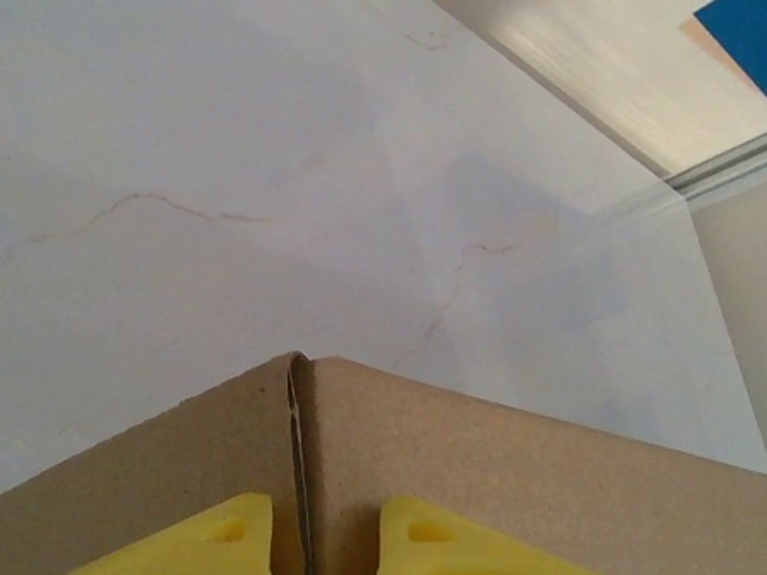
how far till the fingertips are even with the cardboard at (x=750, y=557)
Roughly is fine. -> 58 mm ahead.
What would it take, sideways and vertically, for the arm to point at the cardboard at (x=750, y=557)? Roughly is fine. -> Shift 112 mm to the right and 69 mm down.
